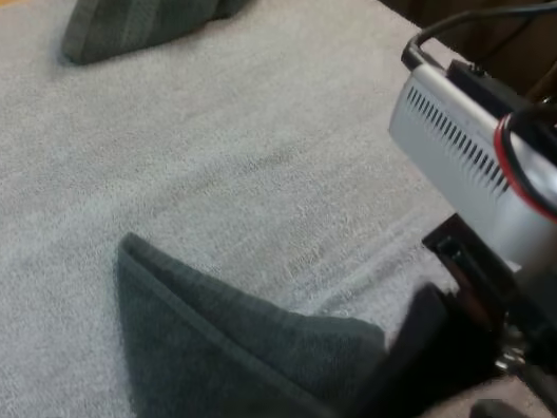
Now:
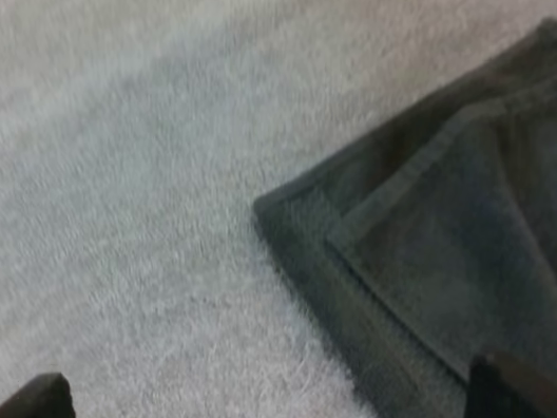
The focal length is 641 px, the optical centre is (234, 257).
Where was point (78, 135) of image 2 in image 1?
out of view
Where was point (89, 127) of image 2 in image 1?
out of view
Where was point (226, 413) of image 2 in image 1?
out of view
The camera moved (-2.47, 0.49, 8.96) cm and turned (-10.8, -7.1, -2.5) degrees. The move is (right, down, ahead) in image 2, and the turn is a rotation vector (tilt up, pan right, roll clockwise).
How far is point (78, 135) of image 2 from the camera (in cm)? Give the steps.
Match in image 1: out of view, so can't triangulate
Depth by eye ≈ 30.7 cm
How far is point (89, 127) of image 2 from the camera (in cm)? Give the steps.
Match in image 1: out of view, so can't triangulate
Depth by eye ≈ 30.8 cm
